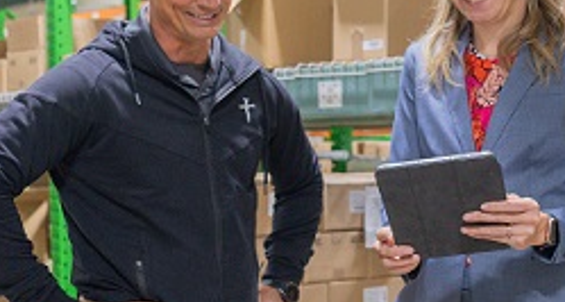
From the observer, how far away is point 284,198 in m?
2.76

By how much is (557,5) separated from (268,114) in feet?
2.14

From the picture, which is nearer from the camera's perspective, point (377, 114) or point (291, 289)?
point (291, 289)

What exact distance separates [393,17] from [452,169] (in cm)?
184

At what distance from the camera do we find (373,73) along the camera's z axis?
12.4 ft

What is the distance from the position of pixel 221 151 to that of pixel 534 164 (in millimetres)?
604

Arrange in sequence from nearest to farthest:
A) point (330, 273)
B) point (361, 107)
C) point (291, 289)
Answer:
1. point (291, 289)
2. point (361, 107)
3. point (330, 273)

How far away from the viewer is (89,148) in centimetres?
234

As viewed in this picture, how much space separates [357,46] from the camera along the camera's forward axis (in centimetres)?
398

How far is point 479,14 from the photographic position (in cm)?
217

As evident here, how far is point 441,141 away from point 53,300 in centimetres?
75

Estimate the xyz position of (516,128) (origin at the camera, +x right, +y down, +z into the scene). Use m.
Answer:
(0.39, -0.04, 2.15)

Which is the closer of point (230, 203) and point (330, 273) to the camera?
point (230, 203)

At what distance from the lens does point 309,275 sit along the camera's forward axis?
4.46 metres

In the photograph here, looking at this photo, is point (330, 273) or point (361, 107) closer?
point (361, 107)

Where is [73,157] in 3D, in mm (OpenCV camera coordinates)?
(-378, 13, 2359)

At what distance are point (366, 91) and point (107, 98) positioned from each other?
5.15ft

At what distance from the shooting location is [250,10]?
430cm

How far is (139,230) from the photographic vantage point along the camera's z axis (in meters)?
2.35

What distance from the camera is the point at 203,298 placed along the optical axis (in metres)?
2.37

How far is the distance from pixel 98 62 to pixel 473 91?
675mm

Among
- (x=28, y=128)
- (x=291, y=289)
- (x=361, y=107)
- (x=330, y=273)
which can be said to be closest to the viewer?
(x=28, y=128)

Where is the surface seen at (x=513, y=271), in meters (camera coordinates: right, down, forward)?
(0.38, 0.20, 2.11)
